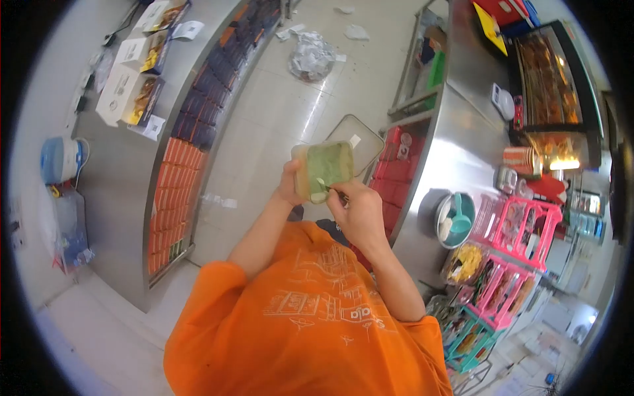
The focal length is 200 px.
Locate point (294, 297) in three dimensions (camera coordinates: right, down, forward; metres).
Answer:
(-0.037, 0.148, 0.266)

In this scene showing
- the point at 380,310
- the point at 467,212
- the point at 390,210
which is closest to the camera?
the point at 380,310

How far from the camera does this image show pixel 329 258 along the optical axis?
40.4 centimetres

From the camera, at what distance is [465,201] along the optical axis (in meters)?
0.61

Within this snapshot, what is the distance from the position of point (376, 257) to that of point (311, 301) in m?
0.12

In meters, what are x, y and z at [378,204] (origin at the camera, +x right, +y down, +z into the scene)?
(0.085, 0.012, 0.286)

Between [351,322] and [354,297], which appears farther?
[354,297]

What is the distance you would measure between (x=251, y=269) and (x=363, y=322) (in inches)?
9.30

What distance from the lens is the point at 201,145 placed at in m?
1.01

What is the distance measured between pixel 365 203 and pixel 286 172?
0.15m

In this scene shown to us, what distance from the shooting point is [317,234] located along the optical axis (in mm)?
535

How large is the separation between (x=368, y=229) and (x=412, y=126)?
3.728 ft

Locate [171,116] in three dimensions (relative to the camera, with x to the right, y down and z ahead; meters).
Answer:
(-0.486, -0.259, 0.495)

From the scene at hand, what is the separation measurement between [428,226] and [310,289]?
58.6 cm

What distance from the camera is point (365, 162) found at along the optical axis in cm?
39.3

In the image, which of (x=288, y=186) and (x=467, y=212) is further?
(x=467, y=212)

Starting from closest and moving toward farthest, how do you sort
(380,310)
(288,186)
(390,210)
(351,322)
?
1. (351,322)
2. (380,310)
3. (288,186)
4. (390,210)

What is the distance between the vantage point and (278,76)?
1.23 m

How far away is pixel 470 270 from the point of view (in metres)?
0.68

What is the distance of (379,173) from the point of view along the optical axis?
3.889 ft

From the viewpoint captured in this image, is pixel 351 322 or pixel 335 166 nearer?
pixel 351 322

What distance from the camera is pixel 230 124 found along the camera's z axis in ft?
4.03

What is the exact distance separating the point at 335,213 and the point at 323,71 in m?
1.29
